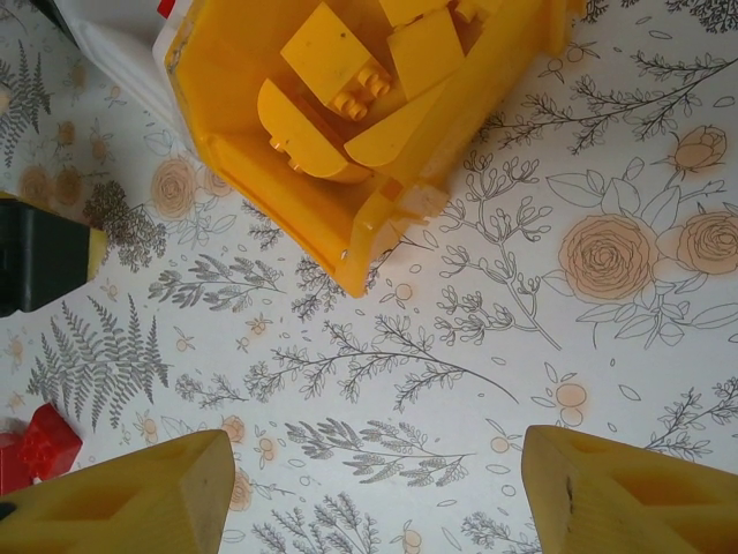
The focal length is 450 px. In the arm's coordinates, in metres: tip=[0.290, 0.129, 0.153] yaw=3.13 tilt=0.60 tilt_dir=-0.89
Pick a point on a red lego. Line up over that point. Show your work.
Red lego: pixel (50, 449)
Spot straight below the gripper: (487, 349)
Error right in the image ≈ -0.313 m
Error up in the image ≈ -0.085 m
Image right, in the arm's axes = (cos(yaw), sin(yaw)) = (cos(3.13), sin(3.13)) = (-1.000, 0.012)
Image up, in the arm's axes = (-sin(yaw), cos(yaw)) = (-0.012, -1.000)
Move = error right * image right + error up * image up = -0.313 * (-1.000, 0.012) + (-0.085) * (-0.012, -1.000) = (0.314, 0.081) m
New position = tip + move = (0.290, 0.129) + (0.314, 0.081) = (0.604, 0.210) m
Distance to move = sqrt(0.314^2 + 0.081^2) = 0.324 m
Lined up already (within 0.02 m)? 0.324 >= 0.02, so no
